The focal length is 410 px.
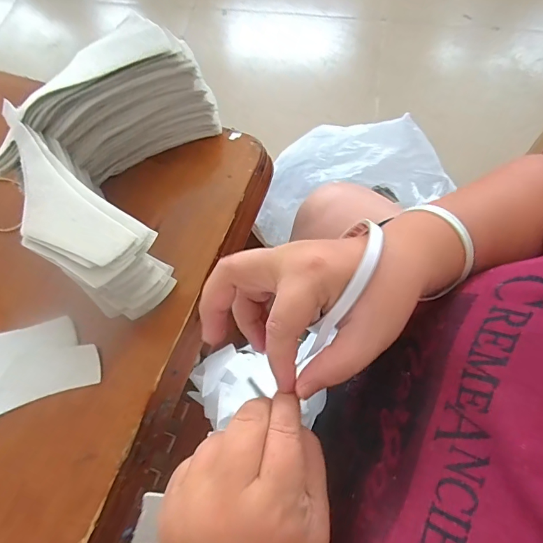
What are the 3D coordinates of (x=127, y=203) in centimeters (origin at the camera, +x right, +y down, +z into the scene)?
(-17.0, -8.1, 48.7)

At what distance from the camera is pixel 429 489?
0.201 metres

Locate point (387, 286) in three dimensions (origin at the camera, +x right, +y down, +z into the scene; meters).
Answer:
(0.066, 0.008, 0.228)

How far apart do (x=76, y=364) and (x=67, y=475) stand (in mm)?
100

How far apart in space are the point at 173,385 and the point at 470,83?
113.1 cm

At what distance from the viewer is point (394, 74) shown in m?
1.170

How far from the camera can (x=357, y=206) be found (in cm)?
48.0

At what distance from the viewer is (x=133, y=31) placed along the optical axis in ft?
1.454

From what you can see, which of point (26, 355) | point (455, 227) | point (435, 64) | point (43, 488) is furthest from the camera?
point (435, 64)

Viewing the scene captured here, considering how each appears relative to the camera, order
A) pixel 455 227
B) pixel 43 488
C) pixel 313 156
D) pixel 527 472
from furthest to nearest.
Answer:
pixel 313 156
pixel 43 488
pixel 455 227
pixel 527 472

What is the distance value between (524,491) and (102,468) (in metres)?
0.344

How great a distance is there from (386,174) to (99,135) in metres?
0.441

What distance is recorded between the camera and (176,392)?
43.0 centimetres

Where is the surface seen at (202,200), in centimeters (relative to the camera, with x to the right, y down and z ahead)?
(-8.1, -8.5, 48.6)

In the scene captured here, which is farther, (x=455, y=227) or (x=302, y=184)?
(x=302, y=184)

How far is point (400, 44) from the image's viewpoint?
1.154 meters

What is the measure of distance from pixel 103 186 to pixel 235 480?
0.414 meters

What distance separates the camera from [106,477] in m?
0.373

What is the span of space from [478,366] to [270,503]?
5.00 inches

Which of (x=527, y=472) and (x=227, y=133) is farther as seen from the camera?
(x=227, y=133)

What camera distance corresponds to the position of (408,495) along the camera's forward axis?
20.5 cm

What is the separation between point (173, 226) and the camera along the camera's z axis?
1.552 ft
